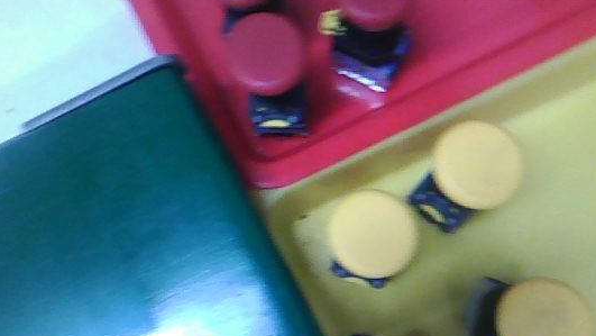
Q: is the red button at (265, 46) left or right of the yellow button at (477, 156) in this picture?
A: Left.
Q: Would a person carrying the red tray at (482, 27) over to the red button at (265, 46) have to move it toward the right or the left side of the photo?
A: Left.
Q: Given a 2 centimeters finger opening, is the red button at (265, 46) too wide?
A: Yes.
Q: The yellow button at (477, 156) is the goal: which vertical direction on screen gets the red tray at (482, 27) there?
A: Down.
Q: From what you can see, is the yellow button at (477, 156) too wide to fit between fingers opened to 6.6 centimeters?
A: No.
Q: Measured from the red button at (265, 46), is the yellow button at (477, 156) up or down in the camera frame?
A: Down.
